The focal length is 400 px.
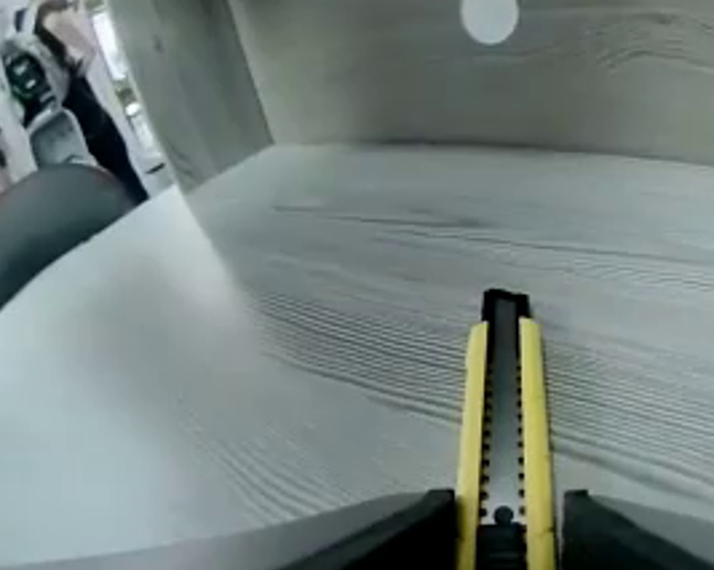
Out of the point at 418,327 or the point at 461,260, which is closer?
the point at 418,327

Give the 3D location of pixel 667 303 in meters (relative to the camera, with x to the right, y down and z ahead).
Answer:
(0.131, 0.008, 0.138)

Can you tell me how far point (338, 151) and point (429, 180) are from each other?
161mm

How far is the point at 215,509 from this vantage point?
0.472 ft

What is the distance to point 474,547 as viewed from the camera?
9.9cm

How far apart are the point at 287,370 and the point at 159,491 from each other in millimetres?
74

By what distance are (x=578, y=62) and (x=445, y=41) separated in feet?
0.385

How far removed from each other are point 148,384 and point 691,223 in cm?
31.2

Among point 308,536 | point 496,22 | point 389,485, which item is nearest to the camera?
point 308,536

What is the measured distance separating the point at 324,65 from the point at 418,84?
117mm

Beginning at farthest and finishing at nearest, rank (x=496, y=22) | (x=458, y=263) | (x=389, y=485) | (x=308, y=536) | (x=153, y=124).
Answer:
(x=153, y=124) → (x=496, y=22) → (x=458, y=263) → (x=389, y=485) → (x=308, y=536)

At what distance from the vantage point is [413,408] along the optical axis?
0.483 ft

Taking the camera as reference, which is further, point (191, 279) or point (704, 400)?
point (191, 279)

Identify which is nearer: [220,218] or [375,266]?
[375,266]

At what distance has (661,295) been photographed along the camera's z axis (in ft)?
0.469

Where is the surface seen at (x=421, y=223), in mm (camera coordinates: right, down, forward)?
(40, -39, 258)

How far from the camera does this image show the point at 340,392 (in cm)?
16.7

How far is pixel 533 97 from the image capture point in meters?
0.287

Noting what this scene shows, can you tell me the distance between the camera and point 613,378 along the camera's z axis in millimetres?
123

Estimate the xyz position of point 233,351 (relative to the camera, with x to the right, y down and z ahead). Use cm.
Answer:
(-6.3, 3.3, 21.4)

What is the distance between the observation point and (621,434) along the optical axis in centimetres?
10.6

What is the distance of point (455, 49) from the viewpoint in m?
0.308

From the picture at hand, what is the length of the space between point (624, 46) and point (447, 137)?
181 mm
